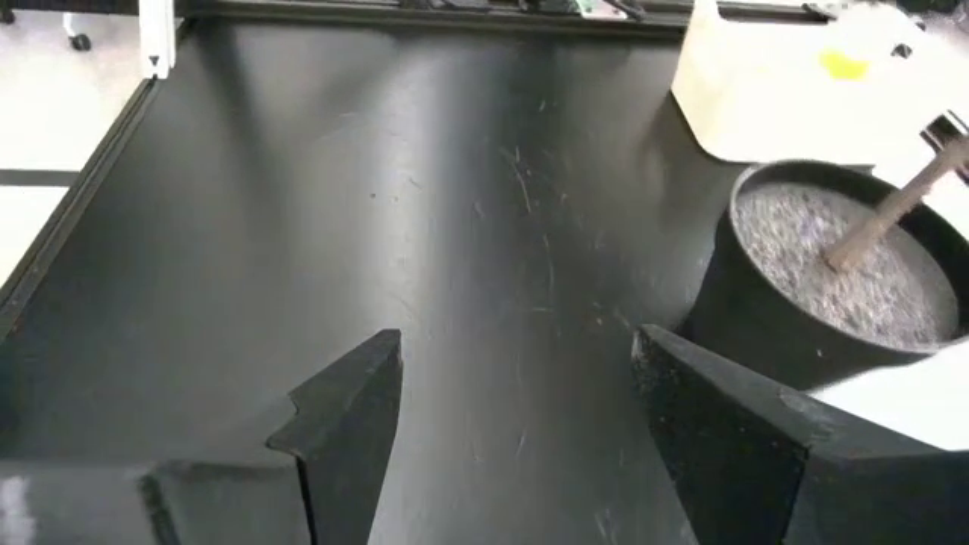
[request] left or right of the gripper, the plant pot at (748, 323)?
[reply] right
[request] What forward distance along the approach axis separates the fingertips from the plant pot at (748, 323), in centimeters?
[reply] 12.1
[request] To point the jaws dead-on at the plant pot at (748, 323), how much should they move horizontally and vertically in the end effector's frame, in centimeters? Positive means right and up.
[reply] (12.0, -5.3)
